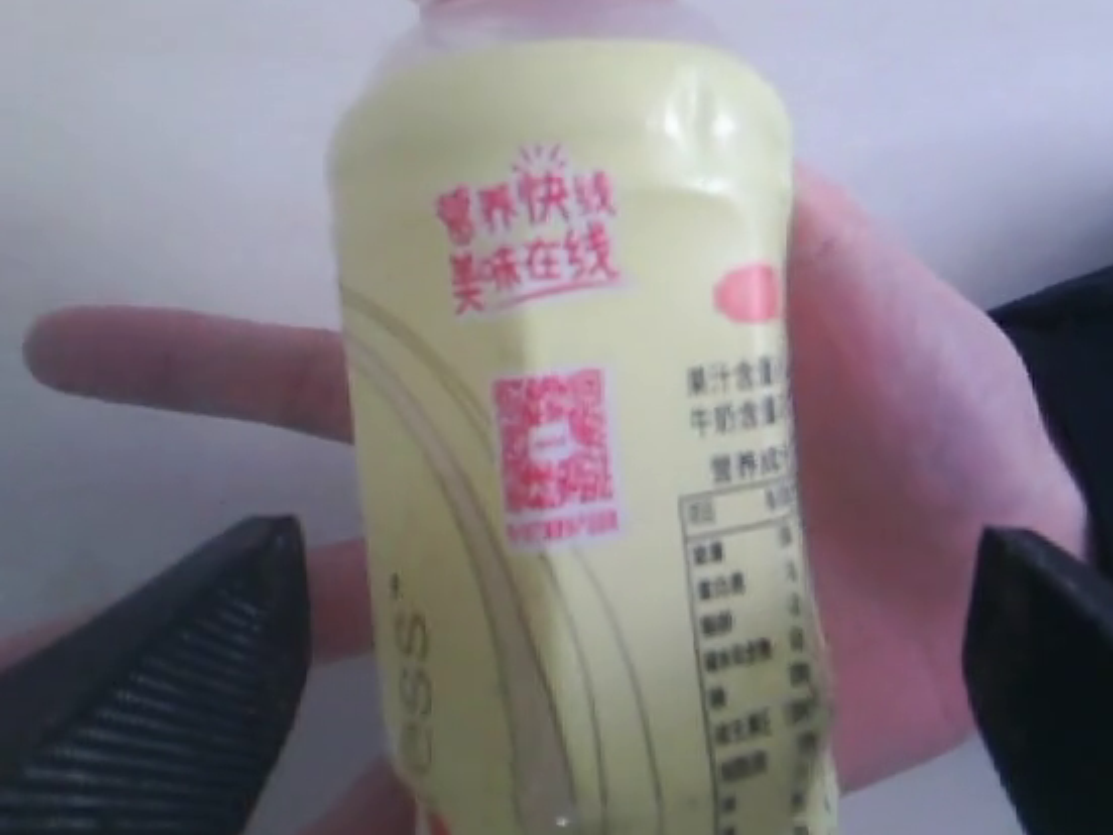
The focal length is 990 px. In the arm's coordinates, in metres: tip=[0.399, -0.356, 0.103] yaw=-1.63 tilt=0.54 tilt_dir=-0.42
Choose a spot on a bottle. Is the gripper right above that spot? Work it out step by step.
Bottle: at (561, 172)
Where the gripper would land: (655, 595)
Error right in the image ≈ -0.016 m
Error up in the image ≈ 0.044 m
Image right, in the arm's axes = (cos(yaw), sin(yaw)) = (cos(-1.63), sin(-1.63)) = (-0.059, -0.998)
Image up, in the arm's axes = (-sin(yaw), cos(yaw)) = (0.998, -0.059)
Move = error right × image right + error up × image up = -0.016 × (-0.059, -0.998) + 0.044 × (0.998, -0.059) = (0.045, 0.013) m
Goal = tip + move = (0.399, -0.356) + (0.045, 0.013) = (0.444, -0.343) m
Length of the move = √(0.045² + 0.013²) = 0.047 m
Lined up (within 0.02 m)? 0.047 ≥ 0.02, so no
